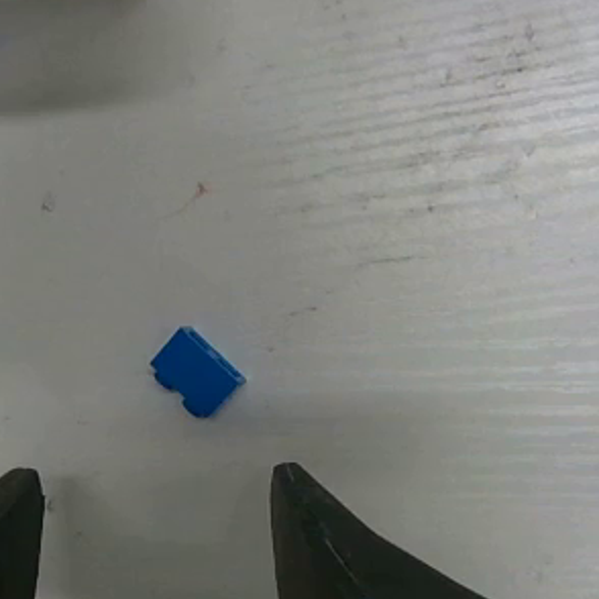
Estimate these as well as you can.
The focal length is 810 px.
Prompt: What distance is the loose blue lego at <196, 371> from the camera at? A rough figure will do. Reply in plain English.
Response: From the lens, the loose blue lego at <196, 371> is about 16 cm away.

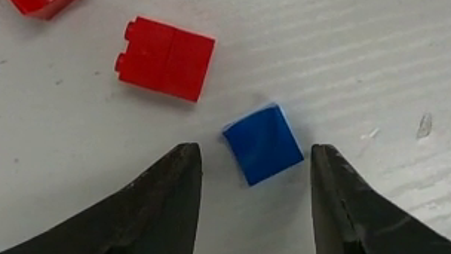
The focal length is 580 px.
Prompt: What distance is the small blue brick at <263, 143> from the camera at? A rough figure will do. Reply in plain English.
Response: From the lens, the small blue brick at <263, 143> is about 15 cm away.

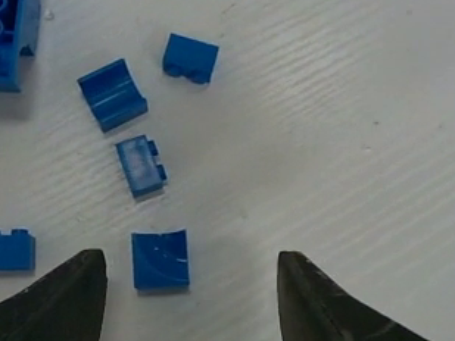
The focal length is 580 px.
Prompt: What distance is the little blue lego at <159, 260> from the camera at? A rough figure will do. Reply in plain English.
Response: From the lens, the little blue lego at <159, 260> is about 17 cm away.

